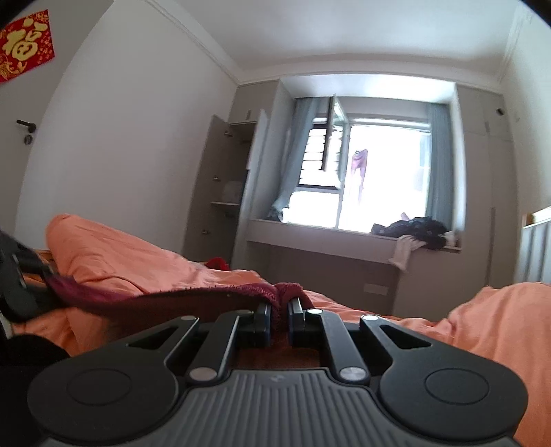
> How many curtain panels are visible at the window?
Two
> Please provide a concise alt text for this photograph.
A black gripper works with dark red fabric in a bright bedroom with an orange-covered bed.
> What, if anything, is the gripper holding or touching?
A piece of dark red fabric
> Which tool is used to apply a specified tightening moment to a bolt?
A torque wrench
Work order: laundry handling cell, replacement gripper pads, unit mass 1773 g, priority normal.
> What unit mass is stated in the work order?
1773 g
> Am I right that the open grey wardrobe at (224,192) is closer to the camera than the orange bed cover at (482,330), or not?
No
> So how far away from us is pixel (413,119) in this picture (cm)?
About 216 cm
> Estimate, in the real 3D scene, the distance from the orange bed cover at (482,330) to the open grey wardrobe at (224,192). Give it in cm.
About 244 cm
